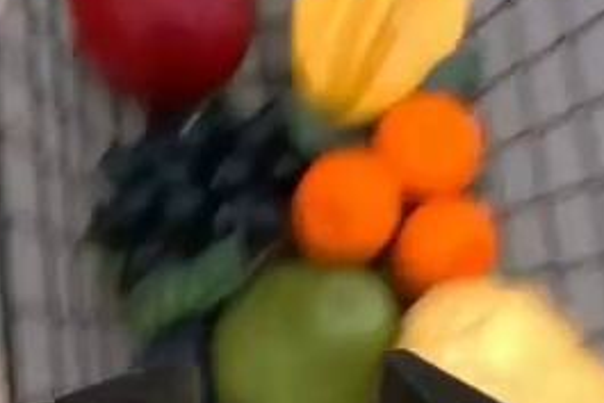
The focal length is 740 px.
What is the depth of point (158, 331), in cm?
28.9
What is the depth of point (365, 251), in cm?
29.5
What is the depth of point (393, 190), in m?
0.30
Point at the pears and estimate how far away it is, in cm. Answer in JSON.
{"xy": [304, 349], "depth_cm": 28.8}
